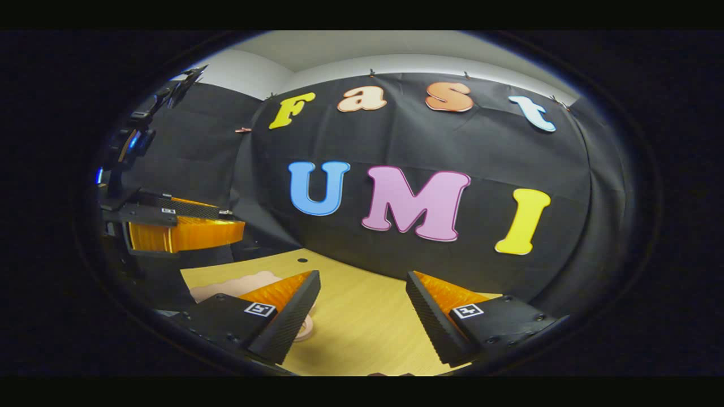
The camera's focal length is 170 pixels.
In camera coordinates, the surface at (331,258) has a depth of 83 cm.
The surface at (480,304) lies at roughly 7 cm from the camera.
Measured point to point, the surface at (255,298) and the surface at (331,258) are 77 cm apart.
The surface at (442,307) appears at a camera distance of 8 cm.
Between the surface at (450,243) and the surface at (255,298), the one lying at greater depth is the surface at (450,243).
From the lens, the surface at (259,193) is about 72 cm away.
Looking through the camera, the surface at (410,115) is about 49 cm away.
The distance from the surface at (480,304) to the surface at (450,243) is 56 cm.
